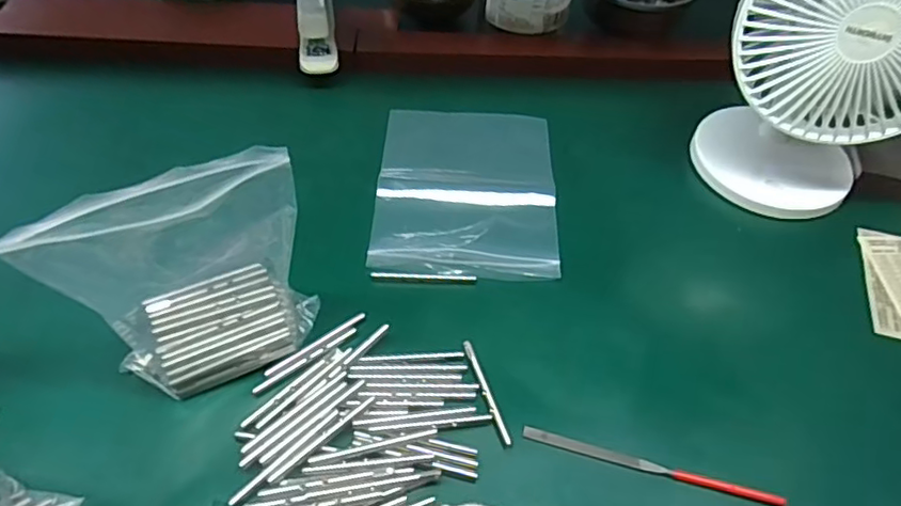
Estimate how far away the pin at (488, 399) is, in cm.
42.1
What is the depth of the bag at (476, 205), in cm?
55.1
